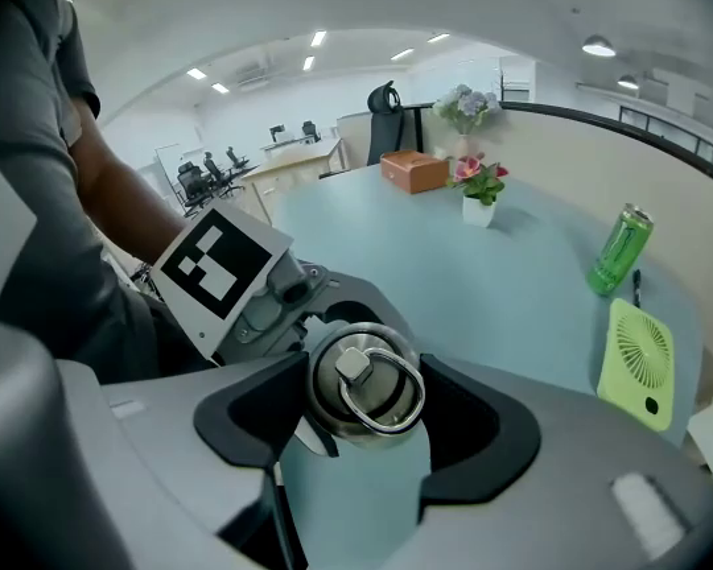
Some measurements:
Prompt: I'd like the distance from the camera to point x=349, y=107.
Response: 4097 mm

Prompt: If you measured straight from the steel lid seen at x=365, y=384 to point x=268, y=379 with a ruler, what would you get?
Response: 44 mm

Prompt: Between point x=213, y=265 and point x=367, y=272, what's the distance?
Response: 275 mm

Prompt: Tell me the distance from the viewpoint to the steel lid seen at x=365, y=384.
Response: 93 mm

